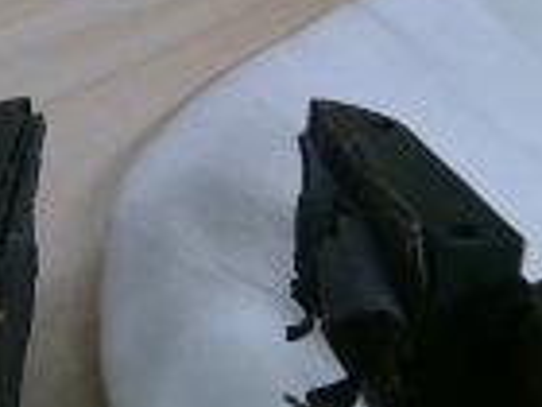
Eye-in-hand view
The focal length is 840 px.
Question: Distance from camera: which is greater, the surface at (315, 350) or the surface at (327, 60)?
Answer: surface at (327, 60)

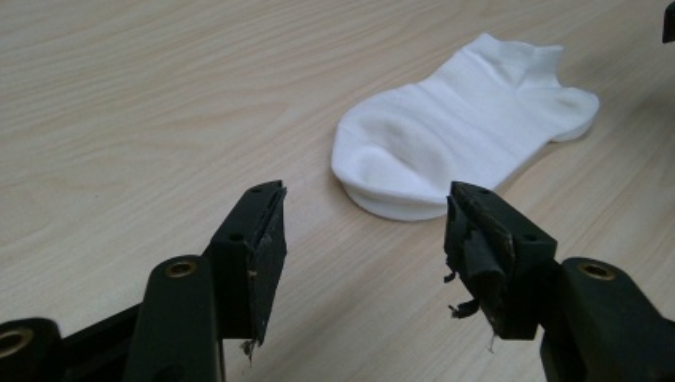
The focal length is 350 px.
Question: Distance from camera: which is greater, the surface at (352, 179) or the surface at (276, 35)?
Answer: surface at (276, 35)

